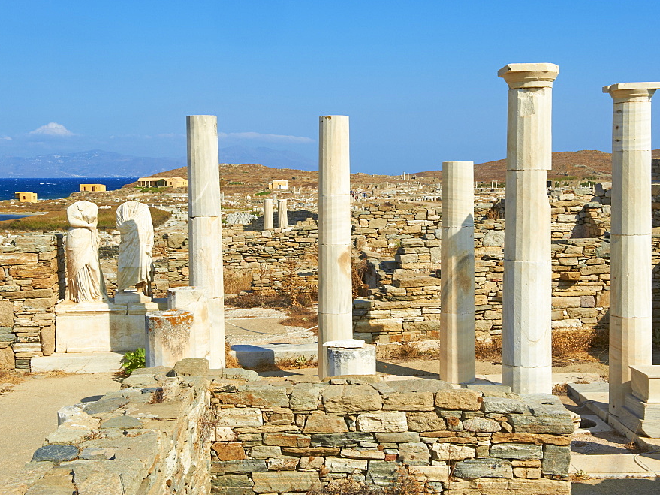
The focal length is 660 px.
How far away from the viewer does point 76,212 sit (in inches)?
444

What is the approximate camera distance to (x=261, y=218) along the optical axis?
3003cm

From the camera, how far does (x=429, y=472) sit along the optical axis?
6593 mm

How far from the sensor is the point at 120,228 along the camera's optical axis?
11887 mm

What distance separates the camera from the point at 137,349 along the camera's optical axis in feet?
37.0

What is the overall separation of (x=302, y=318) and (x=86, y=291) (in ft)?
17.0

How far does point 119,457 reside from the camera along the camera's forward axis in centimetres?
452

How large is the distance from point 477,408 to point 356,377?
57.3 inches

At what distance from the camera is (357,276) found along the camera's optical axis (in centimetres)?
1687

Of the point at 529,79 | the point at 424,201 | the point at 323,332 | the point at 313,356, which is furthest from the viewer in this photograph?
the point at 424,201

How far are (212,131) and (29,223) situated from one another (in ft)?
97.8

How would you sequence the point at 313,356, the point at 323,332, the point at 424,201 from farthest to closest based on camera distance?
1. the point at 424,201
2. the point at 313,356
3. the point at 323,332

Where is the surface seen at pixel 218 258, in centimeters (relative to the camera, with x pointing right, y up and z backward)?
(-172, -17, -1027)

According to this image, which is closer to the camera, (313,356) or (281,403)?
(281,403)

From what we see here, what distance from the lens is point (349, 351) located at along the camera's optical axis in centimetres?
840

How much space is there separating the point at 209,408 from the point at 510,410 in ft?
9.89

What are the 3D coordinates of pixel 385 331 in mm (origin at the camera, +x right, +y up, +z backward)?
(1051, -1590, -12503)

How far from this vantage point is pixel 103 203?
177 feet

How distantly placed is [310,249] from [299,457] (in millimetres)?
12737

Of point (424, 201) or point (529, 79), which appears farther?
point (424, 201)

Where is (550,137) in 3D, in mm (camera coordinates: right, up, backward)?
(2710, 1350, -8114)

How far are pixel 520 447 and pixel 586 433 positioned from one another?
2667 mm

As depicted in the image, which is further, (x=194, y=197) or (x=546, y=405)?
(x=194, y=197)
